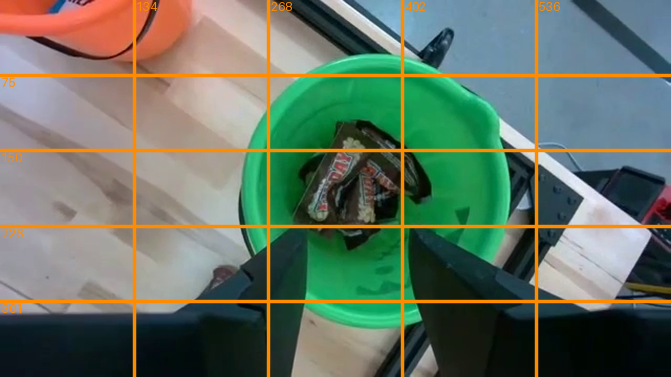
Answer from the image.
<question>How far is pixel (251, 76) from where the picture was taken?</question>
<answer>It's about 331 mm away.</answer>
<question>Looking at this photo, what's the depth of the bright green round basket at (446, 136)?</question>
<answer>The bright green round basket at (446, 136) sits about 249 mm away.</answer>
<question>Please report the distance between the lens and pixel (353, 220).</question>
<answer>I'd say 290 mm.</answer>
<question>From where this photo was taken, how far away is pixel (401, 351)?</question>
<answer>330 mm.</answer>
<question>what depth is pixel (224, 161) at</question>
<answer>About 326 mm from the camera.</answer>
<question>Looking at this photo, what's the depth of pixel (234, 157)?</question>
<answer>About 328 mm.</answer>
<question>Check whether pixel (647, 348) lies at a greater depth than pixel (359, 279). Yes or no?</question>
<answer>no</answer>
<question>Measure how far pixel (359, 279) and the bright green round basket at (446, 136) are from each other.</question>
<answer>Around 124 mm, point to point.</answer>
